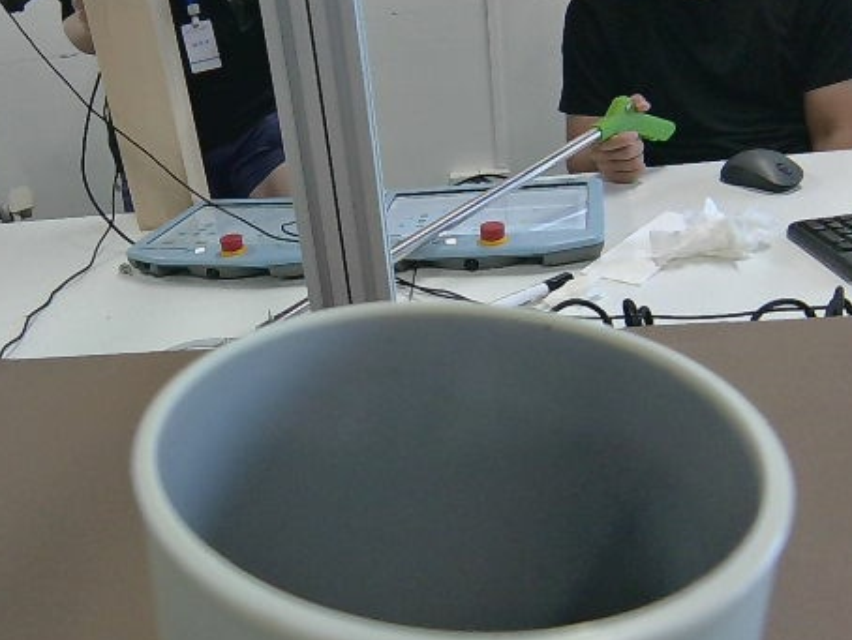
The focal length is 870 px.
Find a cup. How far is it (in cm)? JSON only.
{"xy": [440, 520], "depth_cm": 15.9}
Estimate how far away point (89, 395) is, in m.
0.66
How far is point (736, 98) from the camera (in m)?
1.42
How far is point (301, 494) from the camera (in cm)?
15.2
